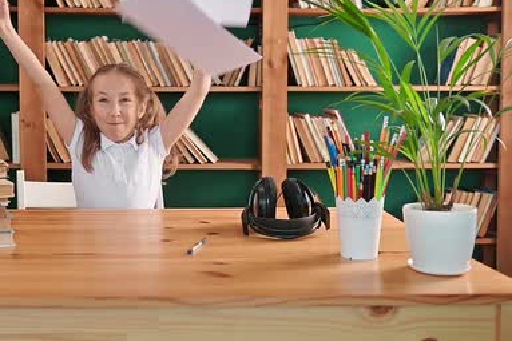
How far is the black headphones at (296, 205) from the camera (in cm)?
175.2
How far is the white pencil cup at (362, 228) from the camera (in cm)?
151.3
